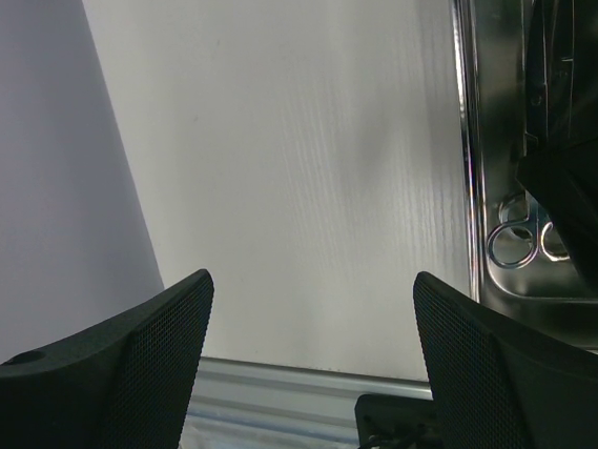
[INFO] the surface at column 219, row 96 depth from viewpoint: 27.2 centimeters
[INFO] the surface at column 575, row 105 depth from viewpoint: 19.5 centimeters
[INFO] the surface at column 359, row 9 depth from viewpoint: 22.0 centimeters
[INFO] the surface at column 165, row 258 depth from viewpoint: 34.3 centimeters
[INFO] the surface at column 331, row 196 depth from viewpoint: 26.5 centimeters
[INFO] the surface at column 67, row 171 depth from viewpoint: 32.9 centimeters
